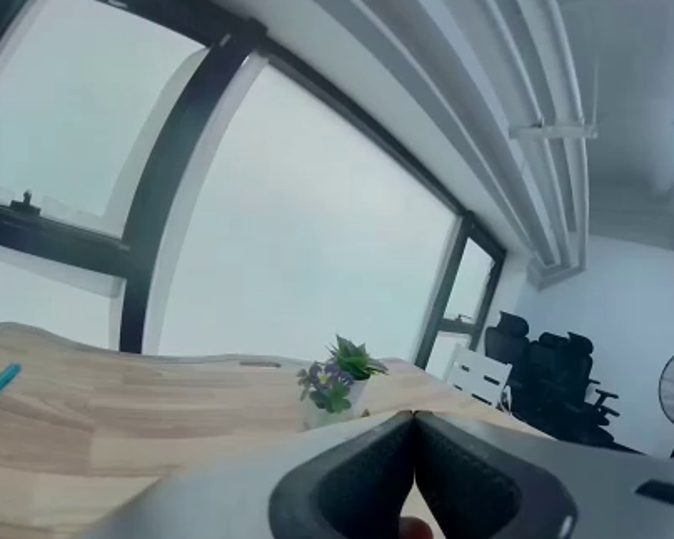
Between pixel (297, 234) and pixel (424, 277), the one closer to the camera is pixel (297, 234).
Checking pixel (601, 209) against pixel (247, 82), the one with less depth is pixel (247, 82).
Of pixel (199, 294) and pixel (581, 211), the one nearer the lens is pixel (199, 294).
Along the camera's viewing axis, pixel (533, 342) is 206.9 centimetres out.
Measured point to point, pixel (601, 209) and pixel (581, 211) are 171.4 centimetres apart.
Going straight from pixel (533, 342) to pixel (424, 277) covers 170.4 centimetres.
